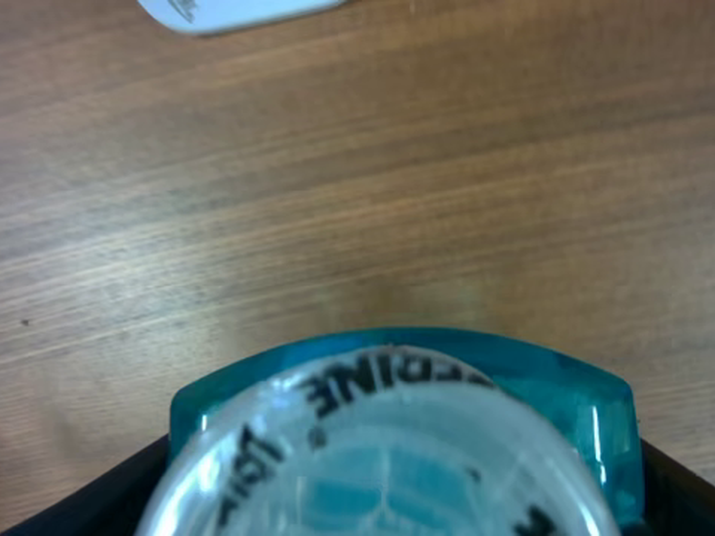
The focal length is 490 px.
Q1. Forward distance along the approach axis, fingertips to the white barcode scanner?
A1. About 157 millimetres.

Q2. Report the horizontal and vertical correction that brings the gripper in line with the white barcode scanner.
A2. 91 millimetres left, then 81 millimetres up.

